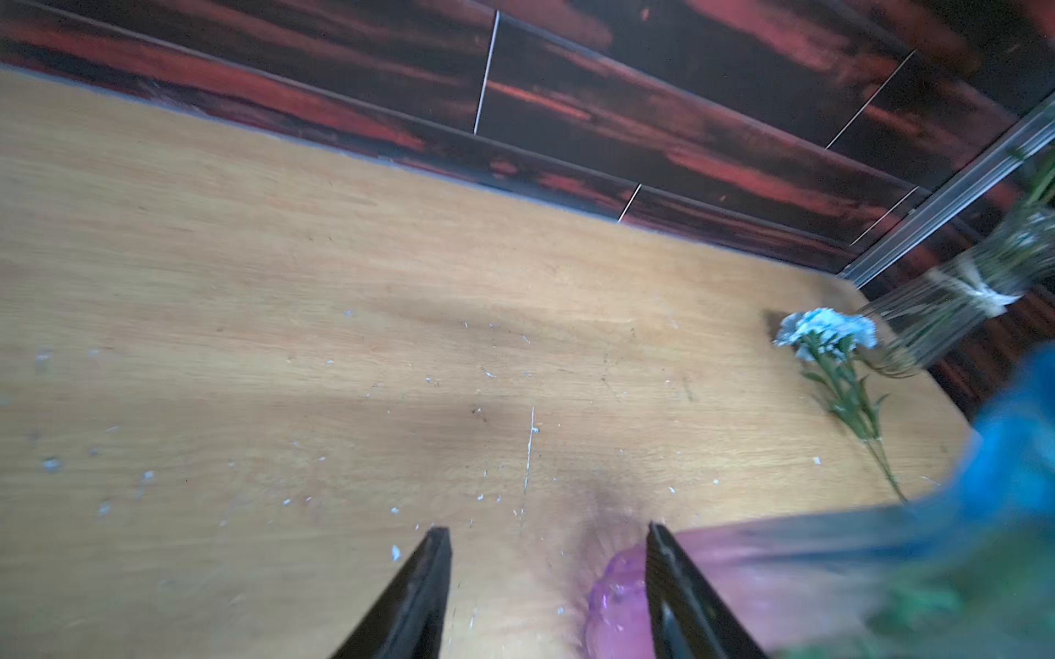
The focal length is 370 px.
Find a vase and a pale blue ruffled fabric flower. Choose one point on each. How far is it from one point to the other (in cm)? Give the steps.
Vase: pixel (965, 291), depth: about 44.2 cm
Pale blue ruffled fabric flower: pixel (822, 321), depth: about 43.4 cm
Gap across the image: about 18.1 cm
Depth gap = 44.2 - 43.4 = 0.8 cm
Distance = sqrt(gap across the image^2 + depth gap^2) = sqrt(18.1^2 + 0.8^2) = 18.1 cm
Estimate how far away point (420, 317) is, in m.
0.300
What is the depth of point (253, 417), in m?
0.217
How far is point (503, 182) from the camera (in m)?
0.456
